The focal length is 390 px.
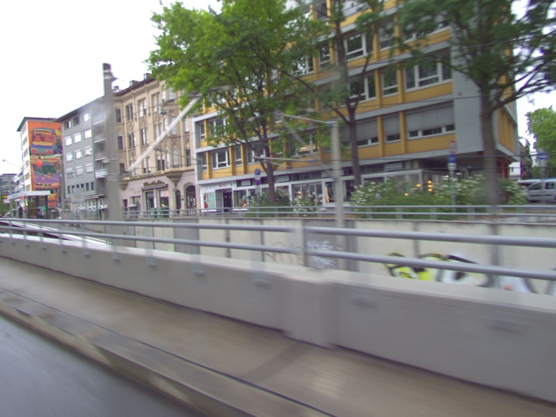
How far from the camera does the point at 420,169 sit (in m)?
27.8

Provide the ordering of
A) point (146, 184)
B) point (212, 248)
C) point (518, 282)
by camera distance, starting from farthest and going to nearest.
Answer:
point (146, 184)
point (212, 248)
point (518, 282)

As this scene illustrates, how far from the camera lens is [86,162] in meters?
59.9

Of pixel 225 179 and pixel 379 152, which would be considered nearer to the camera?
pixel 379 152

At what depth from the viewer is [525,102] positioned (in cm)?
1786

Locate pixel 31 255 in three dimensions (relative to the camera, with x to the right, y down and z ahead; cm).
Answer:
(-536, 99, 810)

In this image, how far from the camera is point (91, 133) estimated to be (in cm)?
5836

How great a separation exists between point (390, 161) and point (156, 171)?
30.2 meters

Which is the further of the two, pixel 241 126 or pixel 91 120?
pixel 91 120

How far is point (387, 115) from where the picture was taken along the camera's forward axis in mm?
28916

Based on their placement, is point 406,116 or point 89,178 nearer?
point 406,116

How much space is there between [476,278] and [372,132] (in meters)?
20.5

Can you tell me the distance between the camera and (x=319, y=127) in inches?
1257

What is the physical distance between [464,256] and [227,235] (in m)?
9.04

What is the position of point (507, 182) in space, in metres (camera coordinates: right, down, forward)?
(10.84, -1.19, 19.68)

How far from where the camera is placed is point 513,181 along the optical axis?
20.0 m

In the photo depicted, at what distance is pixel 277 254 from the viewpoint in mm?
14745

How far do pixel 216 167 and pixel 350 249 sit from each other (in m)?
29.8

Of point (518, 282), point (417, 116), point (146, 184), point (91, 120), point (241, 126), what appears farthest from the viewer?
point (91, 120)

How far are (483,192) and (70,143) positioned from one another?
63262 millimetres

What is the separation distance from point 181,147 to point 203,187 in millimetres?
5651

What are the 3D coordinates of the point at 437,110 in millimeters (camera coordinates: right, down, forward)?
(10482, -6291, 26859)

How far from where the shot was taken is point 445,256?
437 inches
